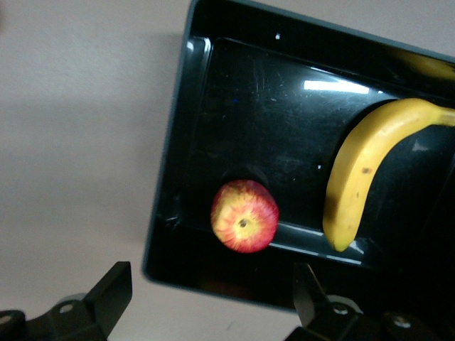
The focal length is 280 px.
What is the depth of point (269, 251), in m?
0.341
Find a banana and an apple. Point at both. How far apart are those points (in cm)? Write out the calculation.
Banana: pixel (359, 177), depth ~ 28.0 cm
Apple: pixel (244, 225), depth ~ 27.0 cm
Difference across the image ~ 12.7 cm
Depth difference = 28.0 - 27.0 = 1.0 cm
Straight-line distance = sqrt(difference across the image**2 + depth difference**2) = sqrt(12.7**2 + 1.0**2) = 12.7 cm
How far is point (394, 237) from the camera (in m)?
0.341
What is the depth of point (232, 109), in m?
0.303
